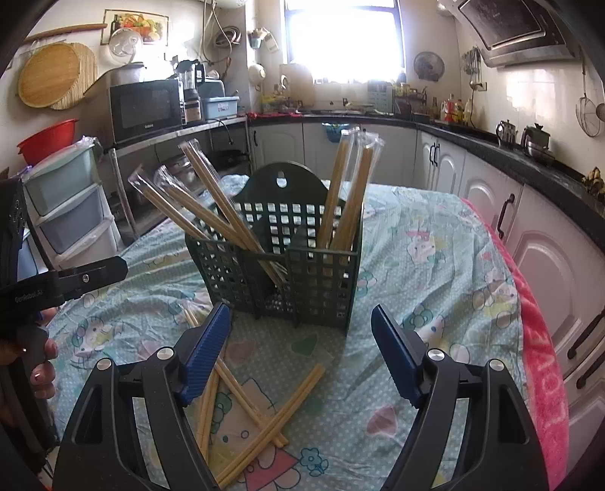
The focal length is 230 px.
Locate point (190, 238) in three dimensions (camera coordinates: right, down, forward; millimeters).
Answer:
(-115, -11, 221)

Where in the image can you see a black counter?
[528,162]

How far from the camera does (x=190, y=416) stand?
0.156 m

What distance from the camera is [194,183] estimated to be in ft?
3.710

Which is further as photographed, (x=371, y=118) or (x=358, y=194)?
(x=371, y=118)

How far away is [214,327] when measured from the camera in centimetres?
9.4

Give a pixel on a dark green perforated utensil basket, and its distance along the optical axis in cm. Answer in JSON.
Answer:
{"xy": [299, 280], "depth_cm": 21.5}

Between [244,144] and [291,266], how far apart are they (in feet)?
5.528

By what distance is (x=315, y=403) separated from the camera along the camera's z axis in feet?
0.568

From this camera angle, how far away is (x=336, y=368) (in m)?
0.203

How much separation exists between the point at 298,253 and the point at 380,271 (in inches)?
6.70

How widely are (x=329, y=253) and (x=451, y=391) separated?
145 mm

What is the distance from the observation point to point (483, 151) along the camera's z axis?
48.7 cm

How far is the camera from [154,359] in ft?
0.212

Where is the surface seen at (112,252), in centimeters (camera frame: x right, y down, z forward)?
(-78.7, 1.7, 73.2)

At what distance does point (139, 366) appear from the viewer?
0.064m

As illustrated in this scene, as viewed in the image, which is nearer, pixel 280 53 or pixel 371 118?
pixel 371 118

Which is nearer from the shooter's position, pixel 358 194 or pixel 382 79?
pixel 358 194

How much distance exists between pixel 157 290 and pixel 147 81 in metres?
0.961
